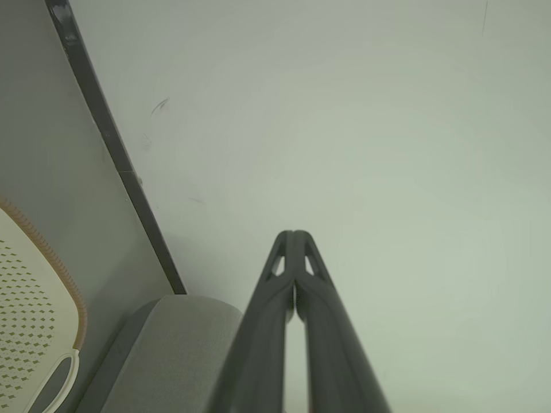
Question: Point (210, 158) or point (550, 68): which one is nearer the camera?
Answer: point (550, 68)

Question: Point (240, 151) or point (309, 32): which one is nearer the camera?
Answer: point (309, 32)

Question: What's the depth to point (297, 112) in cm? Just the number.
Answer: 40.9

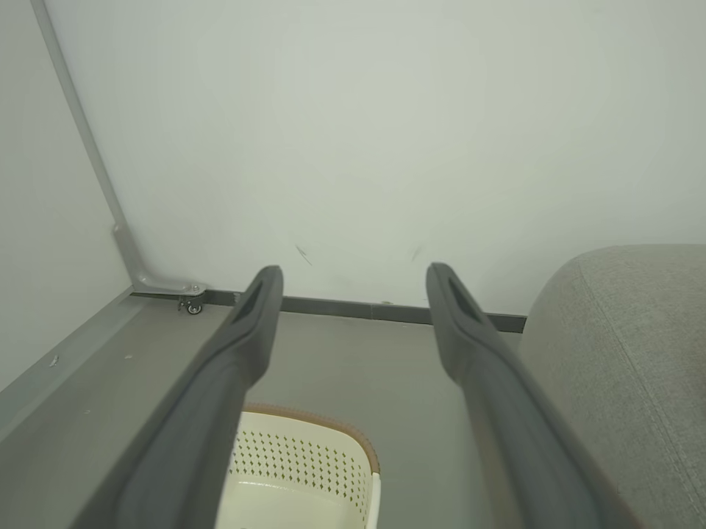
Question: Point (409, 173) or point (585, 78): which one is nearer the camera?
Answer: point (585, 78)

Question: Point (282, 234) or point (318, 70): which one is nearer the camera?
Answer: point (318, 70)

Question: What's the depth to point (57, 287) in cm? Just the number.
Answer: 81.5

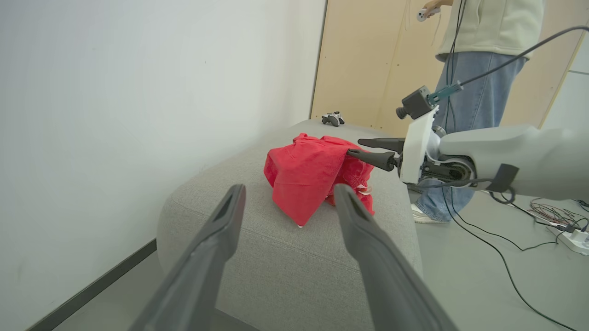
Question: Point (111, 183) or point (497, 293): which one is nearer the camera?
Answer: point (111, 183)

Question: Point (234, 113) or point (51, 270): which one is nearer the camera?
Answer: point (51, 270)

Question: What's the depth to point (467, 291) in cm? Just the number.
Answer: 79.0

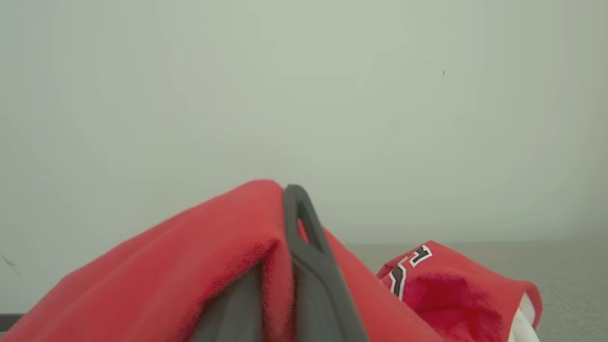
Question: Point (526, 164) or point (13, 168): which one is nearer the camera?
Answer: point (13, 168)

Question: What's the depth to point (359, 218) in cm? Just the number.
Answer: 88.2

